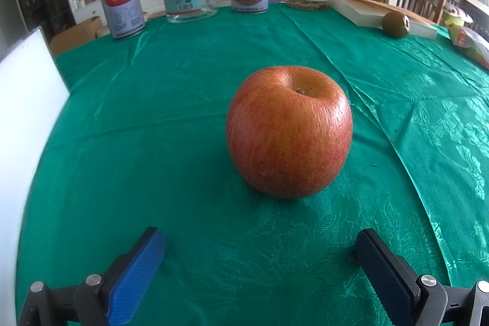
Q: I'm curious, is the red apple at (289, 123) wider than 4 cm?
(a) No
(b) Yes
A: b
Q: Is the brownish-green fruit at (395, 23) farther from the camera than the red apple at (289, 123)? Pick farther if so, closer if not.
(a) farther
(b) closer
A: a
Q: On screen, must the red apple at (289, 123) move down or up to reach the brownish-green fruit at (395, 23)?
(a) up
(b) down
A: a
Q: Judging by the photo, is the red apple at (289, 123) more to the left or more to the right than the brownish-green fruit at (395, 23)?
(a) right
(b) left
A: b
